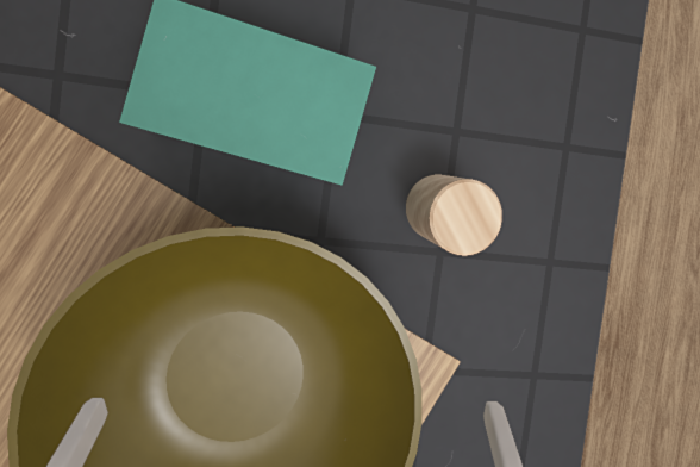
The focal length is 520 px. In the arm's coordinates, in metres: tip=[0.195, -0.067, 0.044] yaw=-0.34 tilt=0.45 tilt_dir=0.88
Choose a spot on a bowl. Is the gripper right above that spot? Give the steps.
Bowl: at (223, 361)
Going straight down, the gripper lands at: (280, 264)
Gap right in the picture ≈ -0.024 m
Gap up in the picture ≈ -0.046 m
Picture right, in the arm's axes = (cos(yaw), sin(yaw)) = (cos(-0.34), sin(-0.34)) = (0.943, -0.333)
Picture up, in the arm's axes = (-sin(yaw), cos(yaw)) = (0.333, 0.943)
Move = gap right × picture right + gap up × picture up = -0.024 × (0.943, -0.333) + (-0.046) × (0.333, 0.943) = (-0.038, -0.035) m
New position = tip + move = (0.195, -0.067) + (-0.038, -0.035) = (0.157, -0.102) m
Length of the move = √((-0.038)² + (-0.035)²) = 0.052 m
Lined up (within 0.02 m)? 0.052 ≥ 0.02, so no
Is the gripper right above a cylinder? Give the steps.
Cylinder: at (455, 213)
Going straight down, the gripper lands at: (280, 264)
Gap right in the picture ≈ 0.069 m
Gap up in the picture ≈ 0.023 m
Picture right, in the arm's axes = (cos(yaw), sin(yaw)) = (cos(-0.34), sin(-0.34)) = (0.943, -0.333)
Picture up, in the arm's axes = (-sin(yaw), cos(yaw)) = (0.333, 0.943)
Move = gap right × picture right + gap up × picture up = 0.069 × (0.943, -0.333) + 0.023 × (0.333, 0.943) = (0.073, -0.001) m
New position = tip + move = (0.195, -0.067) + (0.073, -0.001) = (0.268, -0.068) m
Length of the move = √(0.073² + (-0.001)²) = 0.073 m
Lined up (within 0.02 m)? 0.073 ≥ 0.02, so no
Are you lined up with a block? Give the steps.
Block: at (247, 91)
Going straight down, the gripper lands at: (280, 264)
Gap right in the picture ≈ -0.013 m
Gap up in the picture ≈ 0.069 m
Picture right, in the arm's axes = (cos(yaw), sin(yaw)) = (cos(-0.34), sin(-0.34)) = (0.943, -0.333)
Picture up, in the arm's axes = (-sin(yaw), cos(yaw)) = (0.333, 0.943)
Move = gap right × picture right + gap up × picture up = -0.013 × (0.943, -0.333) + 0.069 × (0.333, 0.943) = (0.011, 0.069) m
New position = tip + move = (0.195, -0.067) + (0.011, 0.069) = (0.206, 0.002) m
Length of the move = √(0.011² + 0.069²) = 0.070 m
Lined up (within 0.02 m)? 0.070 ≥ 0.02, so no
